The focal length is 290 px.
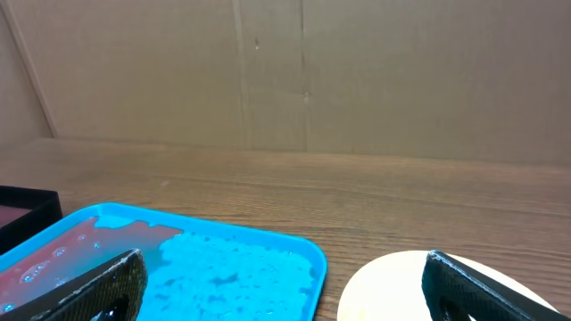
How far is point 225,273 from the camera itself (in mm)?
337

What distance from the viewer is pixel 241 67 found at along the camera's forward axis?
0.624 meters

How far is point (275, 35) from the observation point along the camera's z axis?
1.881ft

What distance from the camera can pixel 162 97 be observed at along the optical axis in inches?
28.45

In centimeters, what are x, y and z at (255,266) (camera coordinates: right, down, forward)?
(-3.2, 12.7, 34.4)

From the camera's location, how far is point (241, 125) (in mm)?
683

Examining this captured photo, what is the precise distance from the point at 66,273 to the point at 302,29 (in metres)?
0.533

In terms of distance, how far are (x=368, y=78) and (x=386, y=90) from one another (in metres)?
0.041

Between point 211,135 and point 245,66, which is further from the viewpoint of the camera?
point 211,135

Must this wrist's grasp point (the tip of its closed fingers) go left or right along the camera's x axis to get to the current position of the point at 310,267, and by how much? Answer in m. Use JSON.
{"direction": "right", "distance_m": 0.032}

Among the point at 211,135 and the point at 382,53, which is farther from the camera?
the point at 211,135

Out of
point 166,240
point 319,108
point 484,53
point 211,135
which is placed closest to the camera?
point 166,240

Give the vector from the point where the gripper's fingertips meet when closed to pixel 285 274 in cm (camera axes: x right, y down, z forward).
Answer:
(0.3, 9.6, 23.4)

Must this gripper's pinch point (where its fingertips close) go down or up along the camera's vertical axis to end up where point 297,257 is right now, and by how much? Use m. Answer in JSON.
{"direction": "down", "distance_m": 0.085}

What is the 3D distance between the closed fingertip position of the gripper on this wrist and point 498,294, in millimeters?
57

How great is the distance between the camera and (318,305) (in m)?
0.292

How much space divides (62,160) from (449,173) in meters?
0.885

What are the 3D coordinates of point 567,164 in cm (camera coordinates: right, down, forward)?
(49.6, 0.9, 50.0)

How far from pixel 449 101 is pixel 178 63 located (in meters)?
0.574

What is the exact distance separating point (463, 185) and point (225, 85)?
20.08 inches

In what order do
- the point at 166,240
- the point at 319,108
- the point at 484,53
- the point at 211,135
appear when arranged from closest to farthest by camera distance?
the point at 166,240 → the point at 484,53 → the point at 319,108 → the point at 211,135

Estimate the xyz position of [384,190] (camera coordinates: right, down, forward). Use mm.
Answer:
(169, 52, 480)

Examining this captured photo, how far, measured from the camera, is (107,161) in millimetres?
692

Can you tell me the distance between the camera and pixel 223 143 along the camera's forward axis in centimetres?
71.9

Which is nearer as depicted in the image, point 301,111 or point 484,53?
point 484,53

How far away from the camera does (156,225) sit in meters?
0.436

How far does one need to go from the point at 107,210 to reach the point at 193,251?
200 mm
